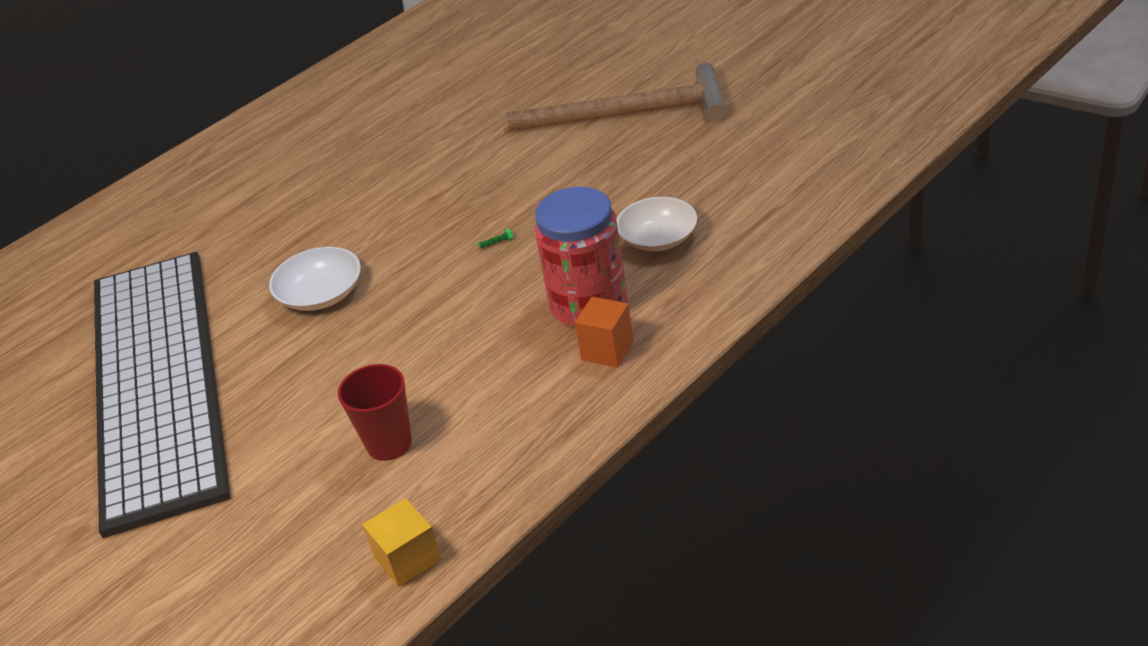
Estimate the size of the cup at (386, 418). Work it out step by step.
True size ≈ 9.7 cm
Endpoints: (360, 368), (405, 452)
Size in the image = √((405 − 360)² + (452 − 368)²) = 95 px
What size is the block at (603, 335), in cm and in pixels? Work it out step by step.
True size ≈ 6.9 cm
Endpoints: (598, 363), (610, 299)
Size in the image = √((610 − 598)² + (363 − 299)²) = 65 px
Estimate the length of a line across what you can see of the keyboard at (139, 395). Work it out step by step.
True size ≈ 13.4 cm
Endpoints: (96, 401), (216, 386)
Size in the image = √((216 − 96)² + (401 − 386)²) = 121 px
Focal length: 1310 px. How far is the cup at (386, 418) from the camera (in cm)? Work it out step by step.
Depth = focal length × true size / size in the image = 1310 × 9.7 / 95 = 133.8 cm
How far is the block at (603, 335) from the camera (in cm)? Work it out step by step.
Depth = focal length × true size / size in the image = 1310 × 6.9 / 65 = 139.1 cm
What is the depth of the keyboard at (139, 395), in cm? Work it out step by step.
Depth = focal length × true size / size in the image = 1310 × 13.4 / 121 = 145.1 cm
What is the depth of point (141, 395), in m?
1.444
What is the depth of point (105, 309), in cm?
157.3
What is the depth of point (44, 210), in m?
3.496
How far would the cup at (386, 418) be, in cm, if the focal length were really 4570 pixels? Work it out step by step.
Depth = focal length × true size / size in the image = 4570 × 9.7 / 95 = 466.6 cm
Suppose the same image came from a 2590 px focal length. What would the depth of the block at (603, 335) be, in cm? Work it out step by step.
Depth = focal length × true size / size in the image = 2590 × 6.9 / 65 = 274.9 cm
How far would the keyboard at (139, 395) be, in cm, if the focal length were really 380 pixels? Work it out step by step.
Depth = focal length × true size / size in the image = 380 × 13.4 / 121 = 42.1 cm
